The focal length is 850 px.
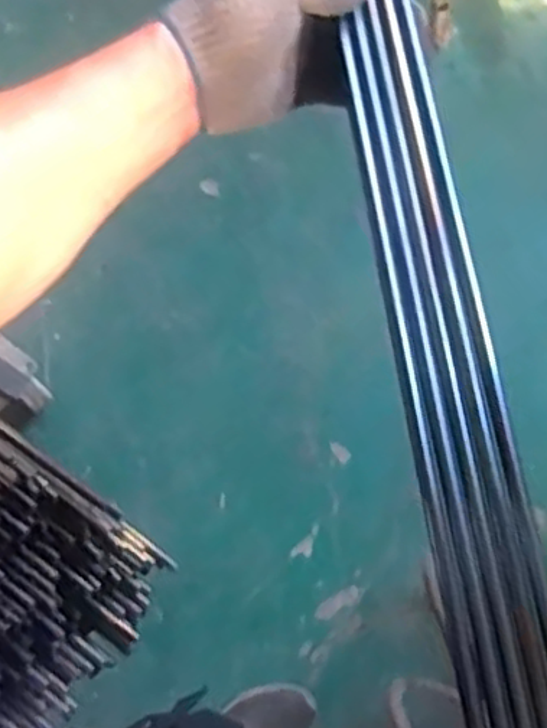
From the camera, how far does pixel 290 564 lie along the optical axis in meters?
1.491

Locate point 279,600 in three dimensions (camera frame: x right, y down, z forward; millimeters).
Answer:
(12, 412, 1477)

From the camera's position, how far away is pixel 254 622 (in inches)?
57.88

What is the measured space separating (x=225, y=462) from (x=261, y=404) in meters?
0.122

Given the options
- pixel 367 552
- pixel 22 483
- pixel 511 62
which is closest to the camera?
pixel 22 483

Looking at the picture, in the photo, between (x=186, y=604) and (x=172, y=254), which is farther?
(x=172, y=254)

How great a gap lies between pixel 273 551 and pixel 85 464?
14.20 inches

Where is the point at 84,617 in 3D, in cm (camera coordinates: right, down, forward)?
(-18.4, 25.0, 85.3)

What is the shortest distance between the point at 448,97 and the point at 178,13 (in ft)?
4.593

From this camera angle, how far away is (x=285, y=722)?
4.461 ft

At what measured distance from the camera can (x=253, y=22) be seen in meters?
0.488

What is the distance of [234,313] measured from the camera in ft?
5.126

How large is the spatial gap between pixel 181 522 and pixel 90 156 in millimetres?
1108

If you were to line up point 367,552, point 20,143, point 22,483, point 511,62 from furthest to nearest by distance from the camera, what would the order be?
point 511,62 > point 367,552 > point 22,483 > point 20,143

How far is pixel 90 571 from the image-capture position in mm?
844

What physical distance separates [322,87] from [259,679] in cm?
112.6

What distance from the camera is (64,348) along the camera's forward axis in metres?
1.713

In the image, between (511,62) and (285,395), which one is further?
(511,62)

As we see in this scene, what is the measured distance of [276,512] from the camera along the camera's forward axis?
151.0 centimetres

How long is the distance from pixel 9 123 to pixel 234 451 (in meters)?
1.125

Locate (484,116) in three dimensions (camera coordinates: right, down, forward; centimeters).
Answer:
(44.1, -51.8, 174.3)

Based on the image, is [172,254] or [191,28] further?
[172,254]

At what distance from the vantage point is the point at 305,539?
4.900ft
